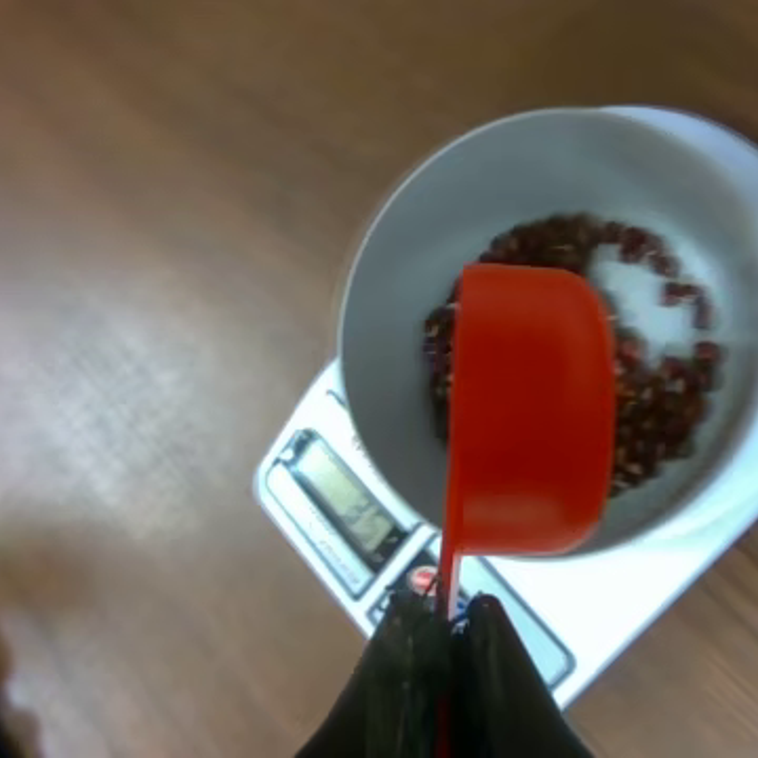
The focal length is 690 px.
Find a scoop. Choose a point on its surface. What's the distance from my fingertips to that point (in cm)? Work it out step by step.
Where the fingertips would meet: pixel (456, 629), depth ≈ 9.5 cm
Scoop: pixel (531, 401), depth ≈ 9.8 cm
Forward = object depth − fingertip depth = 9.8 − 9.5 = 0.3 cm
Right of the fingertips ≈ 1.1 cm
Down from the fingertips ≈ -3.2 cm
Distance = √(forward² + right² + down²) = √(0.3² + 1.1² + (-3.2)²) = 3.4 cm
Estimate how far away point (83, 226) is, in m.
0.383
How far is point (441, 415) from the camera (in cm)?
22.3
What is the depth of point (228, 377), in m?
0.329
